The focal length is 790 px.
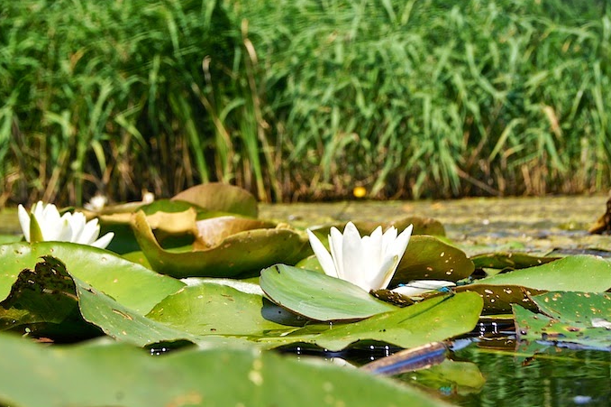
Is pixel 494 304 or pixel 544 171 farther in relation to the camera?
pixel 544 171

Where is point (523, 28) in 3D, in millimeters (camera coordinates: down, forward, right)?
(-824, 3733, 1025)

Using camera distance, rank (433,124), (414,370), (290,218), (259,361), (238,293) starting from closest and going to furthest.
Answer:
(259,361) < (414,370) < (238,293) < (290,218) < (433,124)

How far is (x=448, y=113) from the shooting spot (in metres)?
3.46

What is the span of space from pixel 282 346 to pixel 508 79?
2.88m

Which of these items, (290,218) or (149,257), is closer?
(149,257)

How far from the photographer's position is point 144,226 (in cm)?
99

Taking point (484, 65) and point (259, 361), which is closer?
point (259, 361)

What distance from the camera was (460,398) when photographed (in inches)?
22.4

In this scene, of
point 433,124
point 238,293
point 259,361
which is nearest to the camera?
point 259,361

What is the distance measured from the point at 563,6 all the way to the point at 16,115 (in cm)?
258

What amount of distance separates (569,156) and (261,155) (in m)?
1.39

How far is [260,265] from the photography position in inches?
43.5

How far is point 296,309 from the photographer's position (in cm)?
78

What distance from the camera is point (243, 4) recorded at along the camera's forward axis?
3.64 meters

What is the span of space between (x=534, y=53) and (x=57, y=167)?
7.37 ft

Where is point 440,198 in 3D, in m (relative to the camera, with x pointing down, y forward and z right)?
(-0.02, 3.66, 0.62)

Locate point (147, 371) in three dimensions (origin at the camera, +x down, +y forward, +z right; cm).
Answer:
(7, 33, -7)

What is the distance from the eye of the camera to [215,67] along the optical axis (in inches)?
138

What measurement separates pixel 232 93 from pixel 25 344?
10.9 feet

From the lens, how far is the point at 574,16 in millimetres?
3761

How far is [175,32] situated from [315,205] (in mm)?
927

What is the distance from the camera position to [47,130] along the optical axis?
345 cm
